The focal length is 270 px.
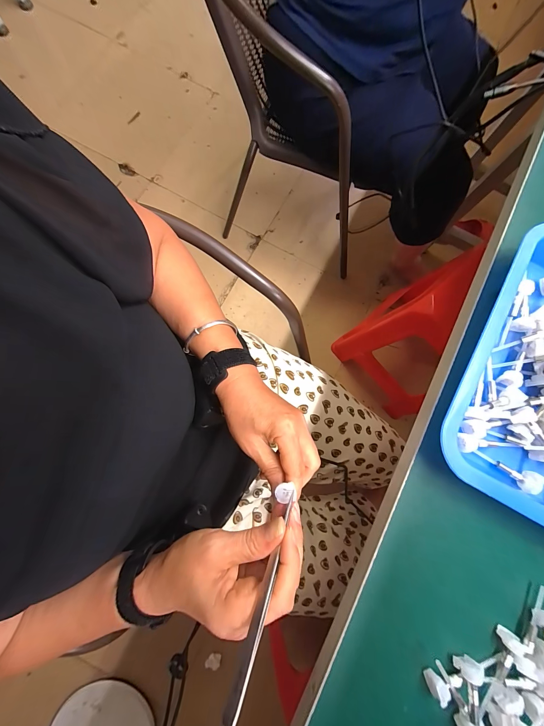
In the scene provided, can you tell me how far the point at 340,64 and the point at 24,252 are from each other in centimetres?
68.7

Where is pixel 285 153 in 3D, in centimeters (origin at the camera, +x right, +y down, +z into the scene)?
(3.7, -56.1, 72.4)

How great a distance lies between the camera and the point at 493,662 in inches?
8.84

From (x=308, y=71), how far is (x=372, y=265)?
679 millimetres

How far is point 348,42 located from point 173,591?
851mm

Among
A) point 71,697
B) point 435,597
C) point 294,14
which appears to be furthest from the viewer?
point 71,697

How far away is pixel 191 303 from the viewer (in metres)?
0.301

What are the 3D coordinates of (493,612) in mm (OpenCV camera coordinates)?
(193, 217, 235)

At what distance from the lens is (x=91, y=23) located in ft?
4.431

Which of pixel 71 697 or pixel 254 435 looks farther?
pixel 71 697

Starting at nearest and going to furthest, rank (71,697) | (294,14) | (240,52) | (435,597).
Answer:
(435,597) → (294,14) → (240,52) → (71,697)

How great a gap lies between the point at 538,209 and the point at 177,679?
0.833 meters

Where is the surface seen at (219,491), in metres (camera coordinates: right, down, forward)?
(-0.071, 0.173, 0.364)

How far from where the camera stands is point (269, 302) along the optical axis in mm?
1031

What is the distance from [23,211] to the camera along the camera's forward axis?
16.7 cm

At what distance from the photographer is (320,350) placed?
1.029 meters

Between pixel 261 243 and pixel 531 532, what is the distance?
43.80 inches

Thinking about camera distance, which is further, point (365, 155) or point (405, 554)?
point (365, 155)

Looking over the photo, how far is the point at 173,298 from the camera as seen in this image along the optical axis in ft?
0.988

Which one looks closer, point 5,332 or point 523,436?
point 5,332

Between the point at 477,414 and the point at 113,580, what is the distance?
1.184 ft

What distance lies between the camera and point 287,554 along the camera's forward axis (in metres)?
0.193

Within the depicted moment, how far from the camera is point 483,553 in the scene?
24.3 centimetres
